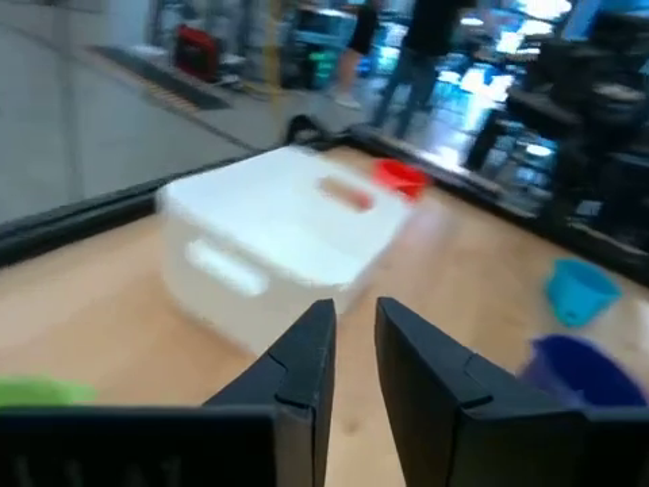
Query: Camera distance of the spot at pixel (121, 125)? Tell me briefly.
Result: The depth is 2.59 m.
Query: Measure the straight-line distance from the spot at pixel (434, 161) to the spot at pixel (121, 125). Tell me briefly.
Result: roughly 2.35 m
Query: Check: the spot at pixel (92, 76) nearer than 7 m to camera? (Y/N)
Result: Y.
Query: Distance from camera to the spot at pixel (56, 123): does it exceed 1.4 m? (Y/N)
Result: Y.
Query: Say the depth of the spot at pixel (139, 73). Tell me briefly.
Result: It's roughly 3.55 m from the lens.
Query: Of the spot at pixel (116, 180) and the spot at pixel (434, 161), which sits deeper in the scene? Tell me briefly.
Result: It would be the spot at pixel (116, 180).
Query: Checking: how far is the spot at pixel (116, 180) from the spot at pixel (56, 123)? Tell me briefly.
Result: ~0.67 m
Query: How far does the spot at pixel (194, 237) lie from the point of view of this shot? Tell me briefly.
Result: 0.27 m or so.
